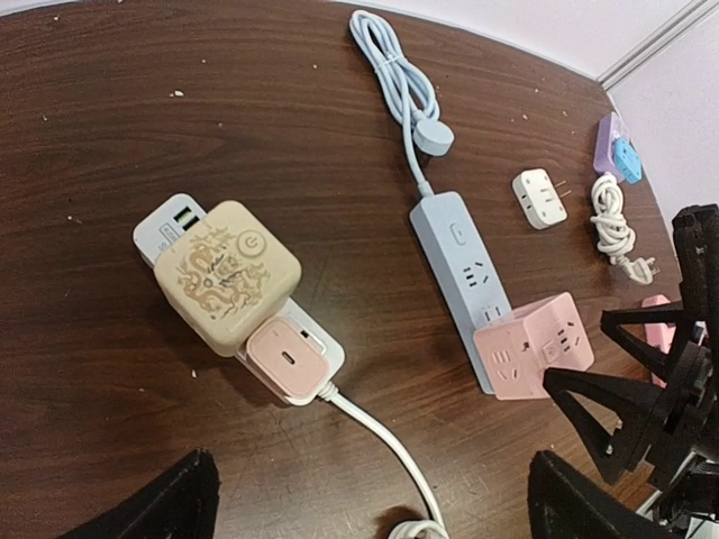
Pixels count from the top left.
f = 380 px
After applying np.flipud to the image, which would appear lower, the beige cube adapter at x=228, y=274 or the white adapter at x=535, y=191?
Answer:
The white adapter.
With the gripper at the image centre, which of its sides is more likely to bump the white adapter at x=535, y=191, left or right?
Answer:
Right.
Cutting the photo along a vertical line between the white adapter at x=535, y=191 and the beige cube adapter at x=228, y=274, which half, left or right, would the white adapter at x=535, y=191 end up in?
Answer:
Right.
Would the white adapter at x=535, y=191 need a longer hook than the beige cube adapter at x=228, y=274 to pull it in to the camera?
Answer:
Yes.
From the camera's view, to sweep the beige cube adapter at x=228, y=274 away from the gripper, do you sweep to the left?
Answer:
Yes.
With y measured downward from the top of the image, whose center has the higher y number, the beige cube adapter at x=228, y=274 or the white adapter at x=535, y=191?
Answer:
The beige cube adapter.
